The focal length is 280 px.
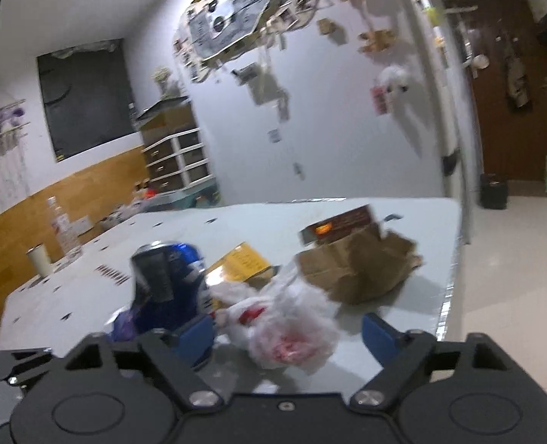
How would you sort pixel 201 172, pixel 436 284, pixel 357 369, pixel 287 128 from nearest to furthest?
pixel 357 369 → pixel 436 284 → pixel 287 128 → pixel 201 172

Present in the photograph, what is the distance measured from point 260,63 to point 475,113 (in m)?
2.23

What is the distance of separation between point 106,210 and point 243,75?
1170 millimetres

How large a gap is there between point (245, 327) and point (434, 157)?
0.91 m

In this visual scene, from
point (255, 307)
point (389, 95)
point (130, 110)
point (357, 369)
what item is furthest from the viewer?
point (130, 110)

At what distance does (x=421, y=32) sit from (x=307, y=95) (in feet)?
1.68

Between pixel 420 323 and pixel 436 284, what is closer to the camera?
pixel 420 323

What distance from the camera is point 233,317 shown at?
0.21 metres

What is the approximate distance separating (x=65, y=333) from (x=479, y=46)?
331.7 centimetres

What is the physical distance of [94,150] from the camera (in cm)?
153.9

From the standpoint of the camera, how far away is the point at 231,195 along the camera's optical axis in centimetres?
155.5

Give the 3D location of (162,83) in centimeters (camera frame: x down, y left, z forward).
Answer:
(-78.8, 62.6, 138.3)

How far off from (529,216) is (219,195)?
2.27 m

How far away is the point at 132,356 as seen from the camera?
78mm

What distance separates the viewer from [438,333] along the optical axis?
0.577ft

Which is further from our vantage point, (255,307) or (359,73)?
(359,73)

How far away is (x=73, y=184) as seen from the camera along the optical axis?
56.00 inches

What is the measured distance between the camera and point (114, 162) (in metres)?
1.63

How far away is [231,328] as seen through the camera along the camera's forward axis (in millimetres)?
213

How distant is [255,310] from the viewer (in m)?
0.21

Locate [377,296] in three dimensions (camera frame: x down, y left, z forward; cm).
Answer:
(6.5, -9.2, 23.4)

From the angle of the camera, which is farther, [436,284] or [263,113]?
[263,113]

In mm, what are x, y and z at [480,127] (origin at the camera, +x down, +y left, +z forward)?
(-989, -1998, 2141)
